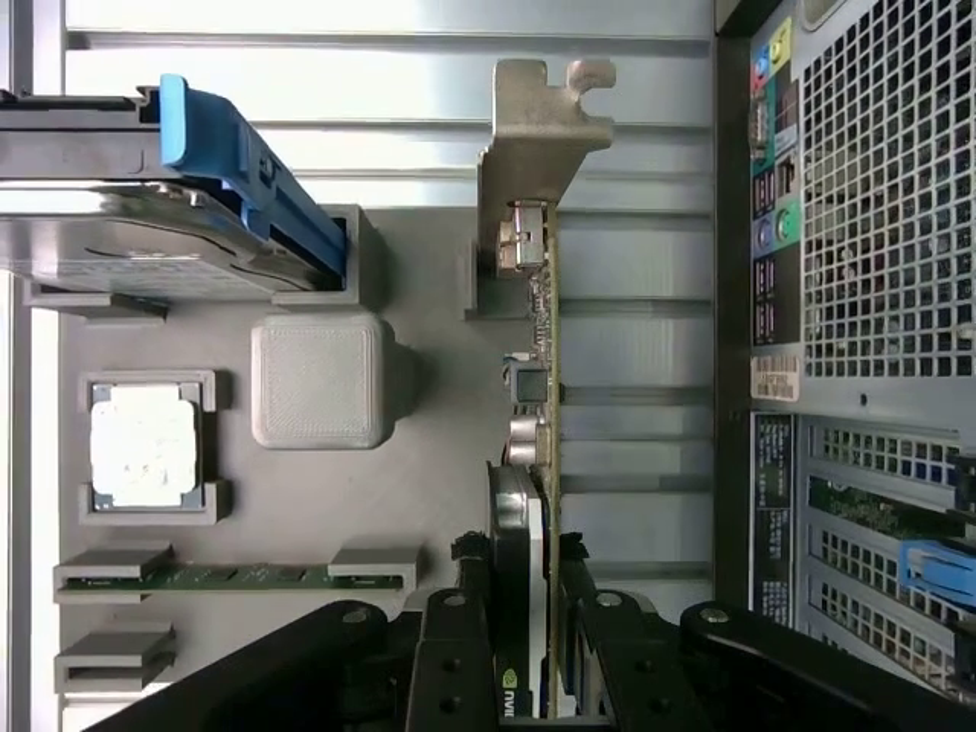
If you crop this photo from the bottom edge upward, is the hard drive at (122, 229) the last of the two to be cut away, compared with the processor chip at (145, 443)? -> Yes
So that the arms' paths don't cross, which object should the left-hand arm in the image handle, the silver end bracket at (537, 145) or the memory stick at (229, 577)? -> The memory stick
If a wiper moved leftward across the whole photo, which would it pass later, the silver end bracket at (537, 145) or the processor chip at (145, 443)? -> The processor chip
Suppose wrapping paper unrolled sideways across the frame reached the hard drive at (122, 229) first and the gpu at (534, 380) second. Which edge, left or right, did it start at? -> Left
